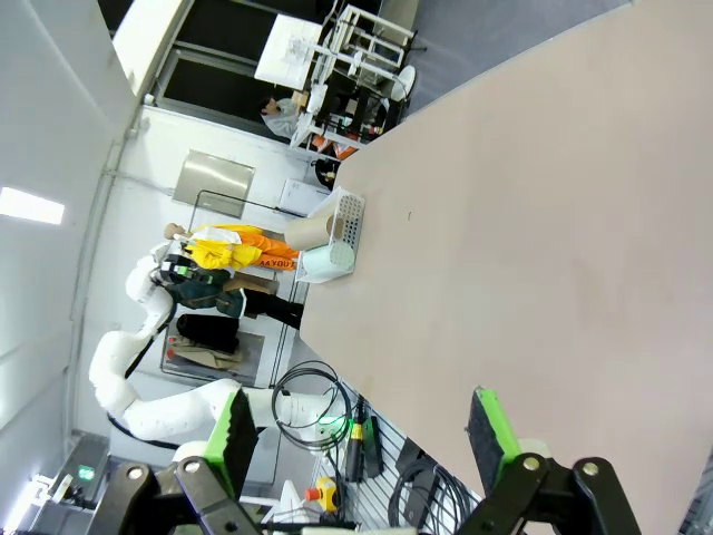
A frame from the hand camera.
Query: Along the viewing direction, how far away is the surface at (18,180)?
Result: 182 cm
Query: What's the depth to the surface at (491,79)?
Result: 57 cm
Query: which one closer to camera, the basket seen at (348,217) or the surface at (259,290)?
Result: the basket seen at (348,217)
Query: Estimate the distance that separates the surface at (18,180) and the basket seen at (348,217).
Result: 234 cm
